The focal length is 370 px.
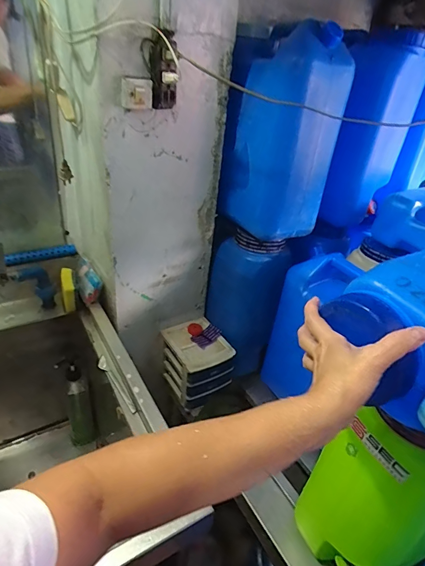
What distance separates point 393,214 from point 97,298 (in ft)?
2.385

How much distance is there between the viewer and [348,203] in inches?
35.40

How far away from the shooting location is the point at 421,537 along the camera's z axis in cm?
51.1

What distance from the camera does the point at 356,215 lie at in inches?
37.37

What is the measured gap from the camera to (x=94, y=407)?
39.02 inches

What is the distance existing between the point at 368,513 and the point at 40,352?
807 millimetres

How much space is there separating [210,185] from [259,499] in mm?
688

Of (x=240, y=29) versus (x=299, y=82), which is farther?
(x=240, y=29)

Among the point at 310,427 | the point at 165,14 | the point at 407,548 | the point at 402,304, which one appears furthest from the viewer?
the point at 165,14

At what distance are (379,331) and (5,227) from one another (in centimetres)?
87.2

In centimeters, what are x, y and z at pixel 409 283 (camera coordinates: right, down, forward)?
(21.0, 0.0, 38.9)

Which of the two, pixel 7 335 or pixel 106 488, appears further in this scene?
pixel 7 335

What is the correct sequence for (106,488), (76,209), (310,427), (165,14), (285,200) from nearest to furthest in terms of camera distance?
1. (106,488)
2. (310,427)
3. (165,14)
4. (285,200)
5. (76,209)

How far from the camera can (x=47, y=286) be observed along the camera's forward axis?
0.880 meters

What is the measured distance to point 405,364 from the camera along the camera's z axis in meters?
0.343

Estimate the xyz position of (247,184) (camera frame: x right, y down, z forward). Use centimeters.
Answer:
(7.7, -21.4, 79.7)

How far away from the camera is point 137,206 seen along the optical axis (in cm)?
76.1

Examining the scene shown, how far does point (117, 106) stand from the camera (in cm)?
63.9

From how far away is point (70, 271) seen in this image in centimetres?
93.0

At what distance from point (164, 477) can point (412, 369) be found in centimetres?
25.0

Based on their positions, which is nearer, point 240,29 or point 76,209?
point 240,29

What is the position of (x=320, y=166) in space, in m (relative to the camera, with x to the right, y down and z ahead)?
(0.233, -0.251, 0.784)

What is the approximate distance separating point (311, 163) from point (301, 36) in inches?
8.93
